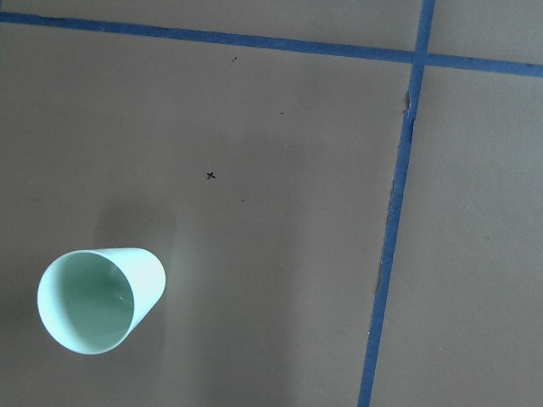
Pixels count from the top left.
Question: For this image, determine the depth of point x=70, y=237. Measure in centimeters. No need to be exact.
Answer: 37 centimeters

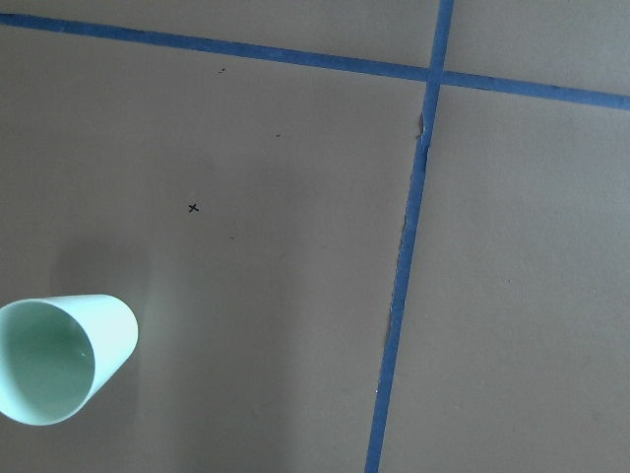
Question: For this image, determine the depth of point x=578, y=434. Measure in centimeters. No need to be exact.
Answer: 34 centimeters

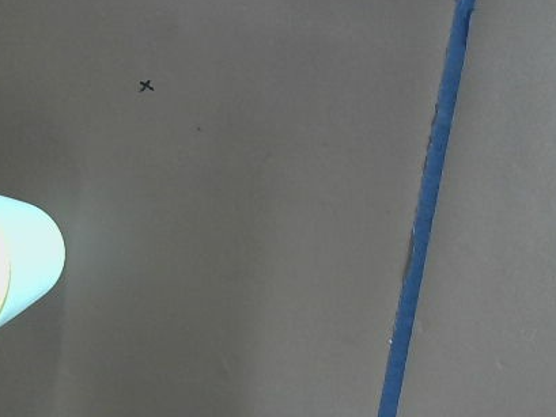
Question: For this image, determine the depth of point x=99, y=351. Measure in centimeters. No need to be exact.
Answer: 36 centimeters

